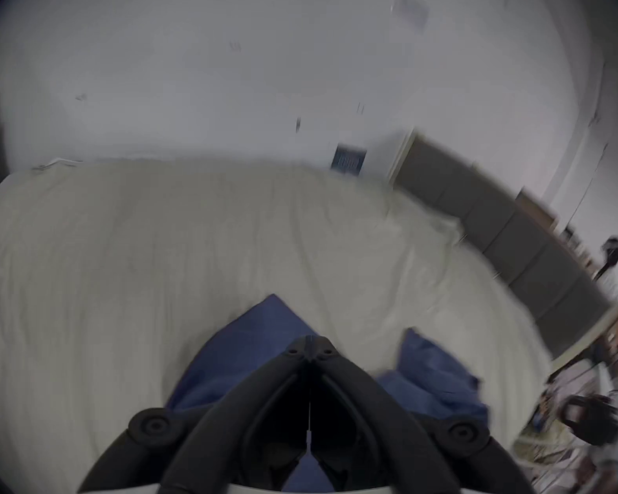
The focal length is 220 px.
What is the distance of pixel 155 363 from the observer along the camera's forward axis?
228 mm

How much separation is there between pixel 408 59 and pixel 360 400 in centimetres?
126.4

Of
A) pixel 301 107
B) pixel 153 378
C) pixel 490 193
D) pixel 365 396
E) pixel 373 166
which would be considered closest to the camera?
pixel 365 396

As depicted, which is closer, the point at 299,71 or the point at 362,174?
the point at 299,71

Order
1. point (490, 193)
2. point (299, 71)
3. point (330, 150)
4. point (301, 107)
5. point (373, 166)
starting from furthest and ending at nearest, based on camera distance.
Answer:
point (373, 166) → point (330, 150) → point (301, 107) → point (299, 71) → point (490, 193)

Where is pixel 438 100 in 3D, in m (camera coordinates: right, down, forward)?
(0.730, -0.835, 0.942)

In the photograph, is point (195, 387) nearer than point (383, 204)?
Yes

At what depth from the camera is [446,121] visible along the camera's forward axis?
106.0 cm

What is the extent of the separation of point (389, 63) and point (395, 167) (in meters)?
0.542

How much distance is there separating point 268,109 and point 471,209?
0.890m

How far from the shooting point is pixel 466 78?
0.862 meters

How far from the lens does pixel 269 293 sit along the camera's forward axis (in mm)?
377

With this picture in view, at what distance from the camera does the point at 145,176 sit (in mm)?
548

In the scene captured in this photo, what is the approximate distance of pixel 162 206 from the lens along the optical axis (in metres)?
0.469

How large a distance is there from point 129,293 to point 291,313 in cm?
27.6

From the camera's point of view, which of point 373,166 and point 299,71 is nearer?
point 299,71

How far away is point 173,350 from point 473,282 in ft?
2.510

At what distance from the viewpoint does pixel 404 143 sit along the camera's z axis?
102.3 centimetres

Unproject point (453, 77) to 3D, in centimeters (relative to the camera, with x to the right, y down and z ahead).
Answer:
(82.8, -97.7, 85.1)

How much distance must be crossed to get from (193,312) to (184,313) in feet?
0.046

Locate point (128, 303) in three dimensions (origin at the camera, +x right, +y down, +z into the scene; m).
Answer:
(-0.287, 0.091, 0.271)

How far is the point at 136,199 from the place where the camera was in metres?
0.458

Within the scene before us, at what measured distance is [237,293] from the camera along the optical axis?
0.357 m
